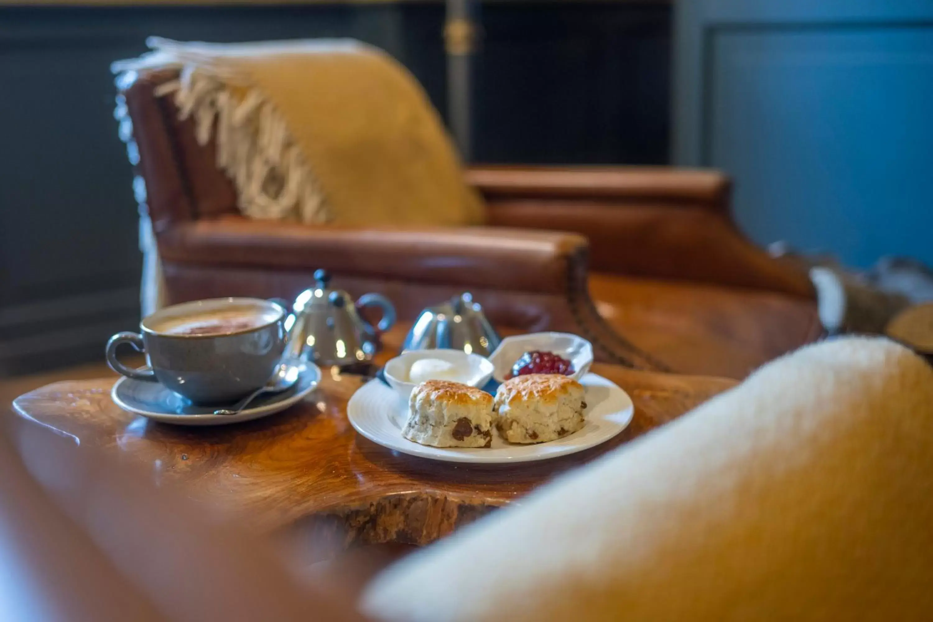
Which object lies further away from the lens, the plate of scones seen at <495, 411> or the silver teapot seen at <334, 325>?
silver teapot
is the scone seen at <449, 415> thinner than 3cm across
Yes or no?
No
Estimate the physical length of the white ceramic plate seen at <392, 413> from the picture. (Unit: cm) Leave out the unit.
22.3
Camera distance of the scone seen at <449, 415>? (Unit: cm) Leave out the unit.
113.2
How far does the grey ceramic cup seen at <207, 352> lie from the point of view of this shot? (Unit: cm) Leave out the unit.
119.7
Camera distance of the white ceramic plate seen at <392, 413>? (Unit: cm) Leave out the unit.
121.5
